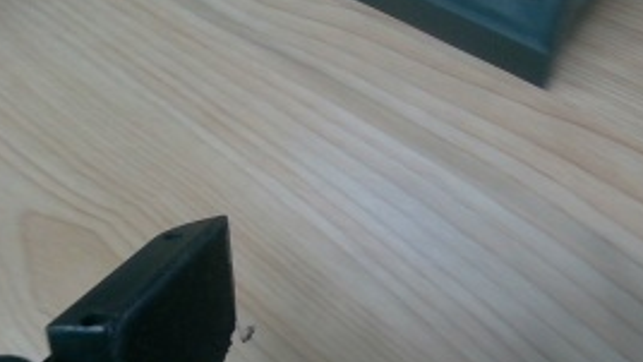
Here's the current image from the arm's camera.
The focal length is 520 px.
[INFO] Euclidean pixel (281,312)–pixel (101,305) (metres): 0.068
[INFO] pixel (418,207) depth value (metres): 0.141
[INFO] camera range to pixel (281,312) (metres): 0.130
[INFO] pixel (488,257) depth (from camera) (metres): 0.128
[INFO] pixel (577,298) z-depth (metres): 0.117
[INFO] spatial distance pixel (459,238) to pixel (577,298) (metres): 0.033
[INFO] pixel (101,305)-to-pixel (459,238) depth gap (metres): 0.066
